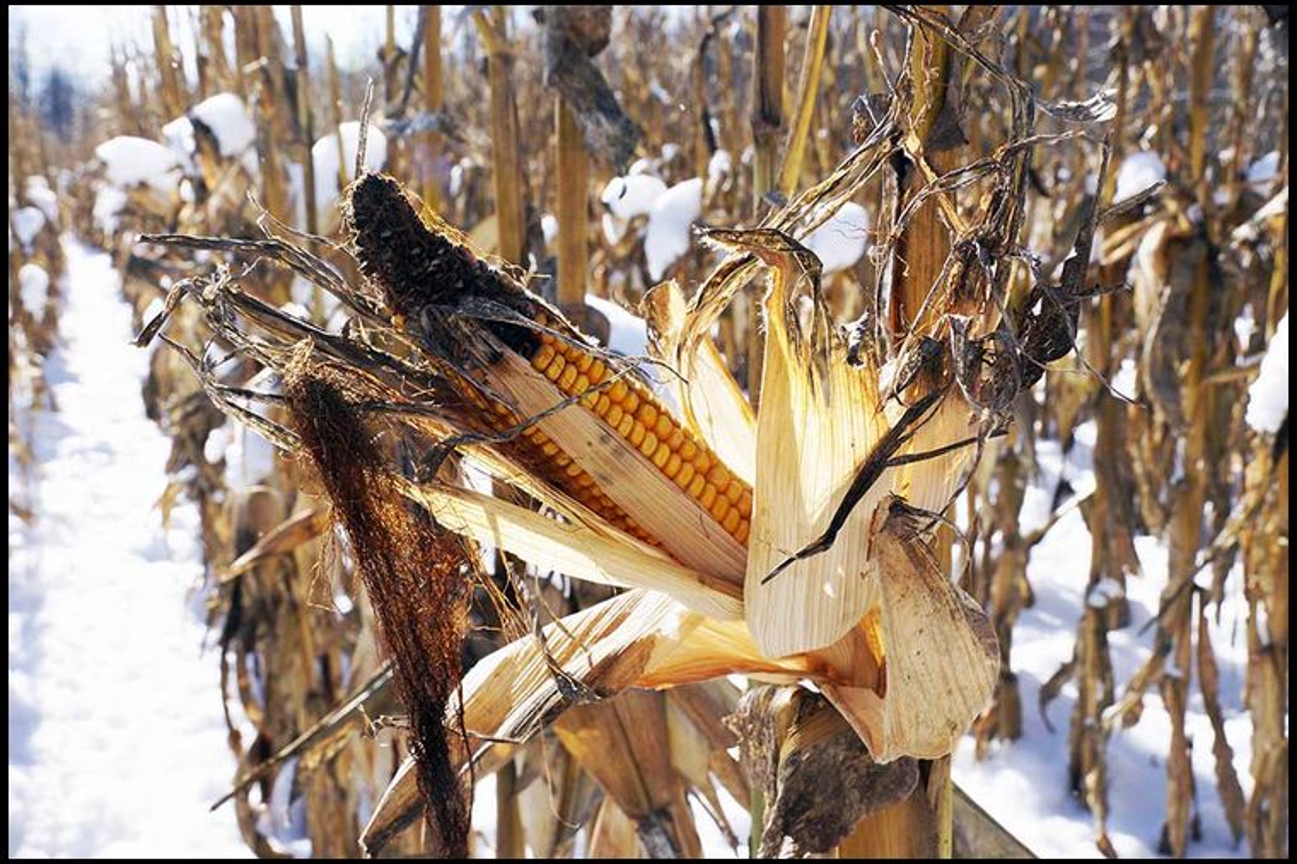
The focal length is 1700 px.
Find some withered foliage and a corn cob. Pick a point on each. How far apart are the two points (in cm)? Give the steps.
Withered foliage: pixel (395, 572), depth ≈ 58.0 cm
Corn cob: pixel (572, 369), depth ≈ 59.2 cm
Difference across the image ≈ 9.2 cm
Depth difference = 59.2 − 58.0 = 1.2 cm
Distance = √(difference across the image² + depth difference²) = √(9.2² + 1.2²) = 9.3 cm
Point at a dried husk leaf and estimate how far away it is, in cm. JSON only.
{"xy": [587, 671], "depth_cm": 62.7}
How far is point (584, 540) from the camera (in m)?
0.603
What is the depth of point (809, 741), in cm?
61.8
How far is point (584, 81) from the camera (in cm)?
93.3
